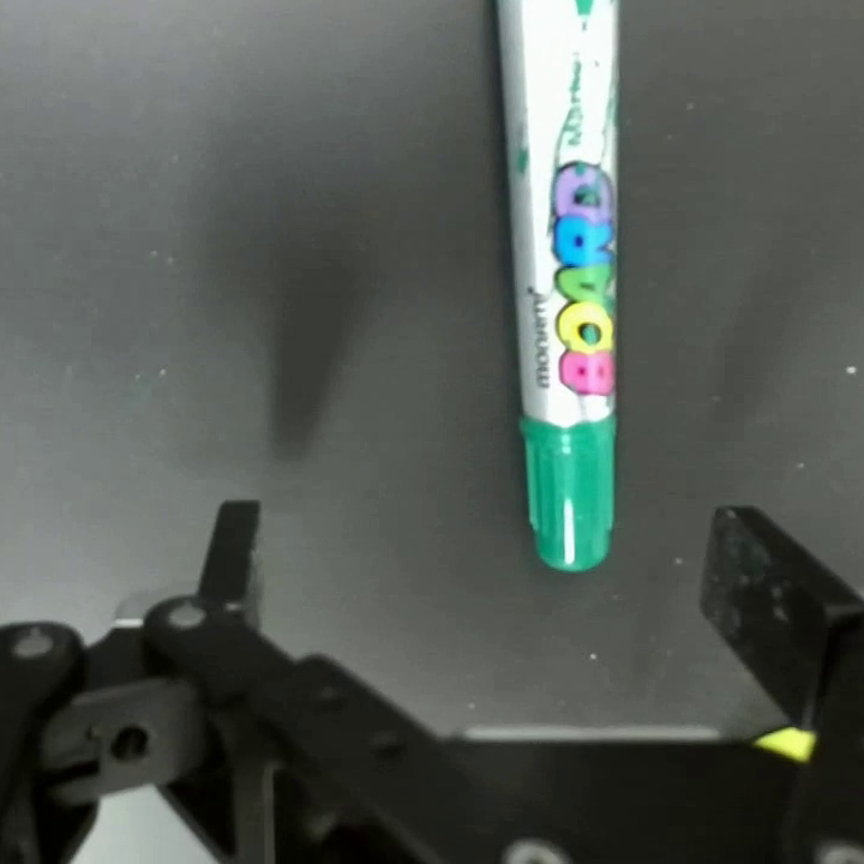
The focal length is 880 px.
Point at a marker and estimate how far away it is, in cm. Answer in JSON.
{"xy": [564, 490], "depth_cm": 17.1}
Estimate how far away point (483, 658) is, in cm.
20.0
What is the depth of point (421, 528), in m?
0.189
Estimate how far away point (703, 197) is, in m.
0.170
